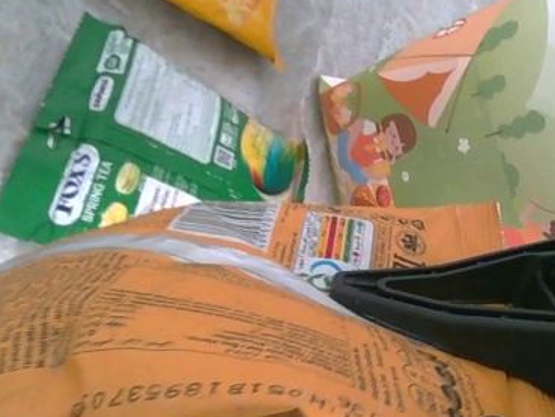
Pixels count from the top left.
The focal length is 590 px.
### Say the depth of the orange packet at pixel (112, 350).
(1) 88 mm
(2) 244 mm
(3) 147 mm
1

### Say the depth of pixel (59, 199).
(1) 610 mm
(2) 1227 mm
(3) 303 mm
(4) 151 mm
3

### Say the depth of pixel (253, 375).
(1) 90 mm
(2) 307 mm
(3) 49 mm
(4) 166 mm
1

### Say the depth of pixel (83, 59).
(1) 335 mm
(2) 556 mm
1

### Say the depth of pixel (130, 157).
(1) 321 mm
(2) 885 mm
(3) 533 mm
1

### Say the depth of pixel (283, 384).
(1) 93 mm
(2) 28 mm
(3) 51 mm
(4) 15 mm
1

